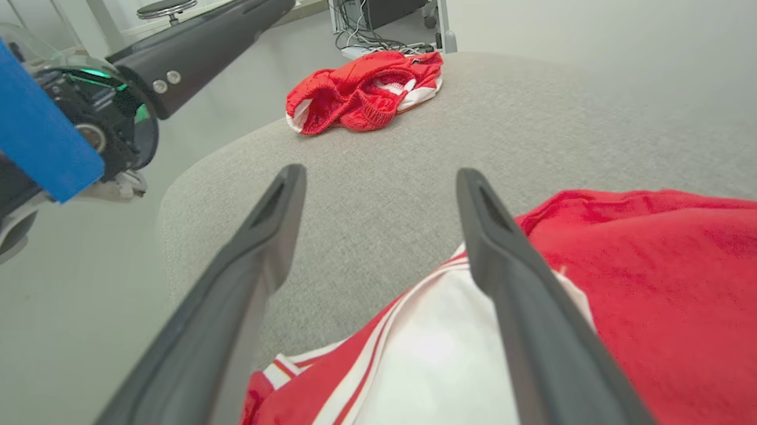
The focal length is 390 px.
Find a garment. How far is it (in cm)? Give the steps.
Location: (357, 95)
Edge pixels: (287, 120), (440, 68)
Span in pixels = √((440 − 287)² + (120 − 68)²) = 162 px
Physical span ≈ 18.6 cm
Depth = focal length × physical span / span in pixels = 390 × 18.6 / 162 = 44.8 cm
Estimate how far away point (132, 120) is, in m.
0.136
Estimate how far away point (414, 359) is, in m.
0.185
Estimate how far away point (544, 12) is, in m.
0.787
